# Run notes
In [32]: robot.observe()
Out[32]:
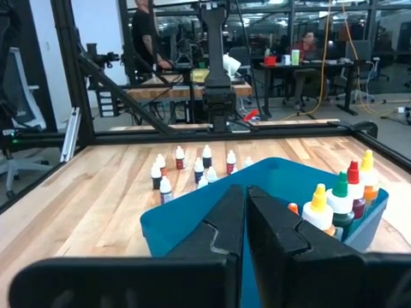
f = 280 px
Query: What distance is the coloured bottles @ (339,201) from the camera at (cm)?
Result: 26.5cm
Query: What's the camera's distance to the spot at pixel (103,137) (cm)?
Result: 80.9cm
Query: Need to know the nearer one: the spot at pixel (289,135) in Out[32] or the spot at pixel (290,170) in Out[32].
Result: the spot at pixel (290,170) in Out[32]
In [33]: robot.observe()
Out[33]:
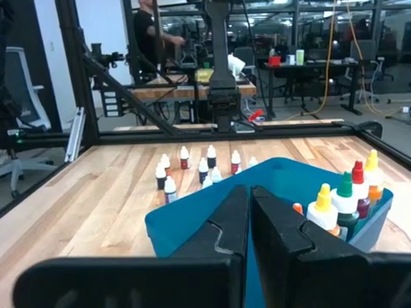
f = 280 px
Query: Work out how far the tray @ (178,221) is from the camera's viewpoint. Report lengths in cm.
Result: 34.8cm
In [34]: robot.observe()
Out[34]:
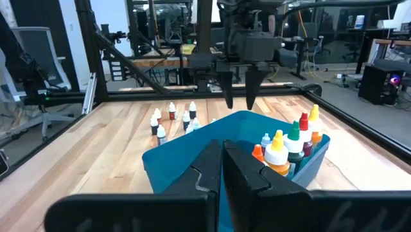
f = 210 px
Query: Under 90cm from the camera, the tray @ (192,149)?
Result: yes
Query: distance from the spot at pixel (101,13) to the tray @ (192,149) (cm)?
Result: 377.4cm
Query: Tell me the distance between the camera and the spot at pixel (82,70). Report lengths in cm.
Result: 322.5cm
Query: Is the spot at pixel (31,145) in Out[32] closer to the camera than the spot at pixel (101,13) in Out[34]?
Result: yes
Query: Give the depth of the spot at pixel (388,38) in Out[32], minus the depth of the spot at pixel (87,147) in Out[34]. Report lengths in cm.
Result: 325.8cm
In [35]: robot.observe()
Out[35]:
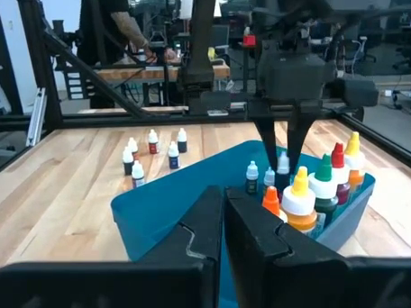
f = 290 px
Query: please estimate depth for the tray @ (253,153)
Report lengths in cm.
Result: 45.5cm
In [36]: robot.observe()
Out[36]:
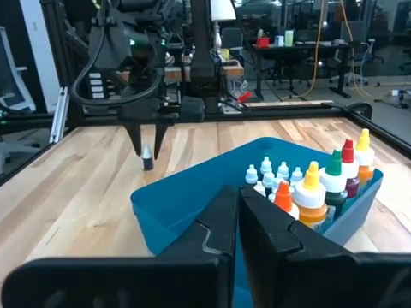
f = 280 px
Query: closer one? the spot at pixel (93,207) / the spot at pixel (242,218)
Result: the spot at pixel (242,218)
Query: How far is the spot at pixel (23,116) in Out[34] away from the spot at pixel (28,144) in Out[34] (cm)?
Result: 53.7cm
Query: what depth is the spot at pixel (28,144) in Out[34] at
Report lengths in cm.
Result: 232.2cm
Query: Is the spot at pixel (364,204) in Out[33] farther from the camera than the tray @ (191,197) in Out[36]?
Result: no
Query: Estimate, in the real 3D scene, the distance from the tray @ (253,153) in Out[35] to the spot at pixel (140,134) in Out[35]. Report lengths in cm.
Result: 34.5cm
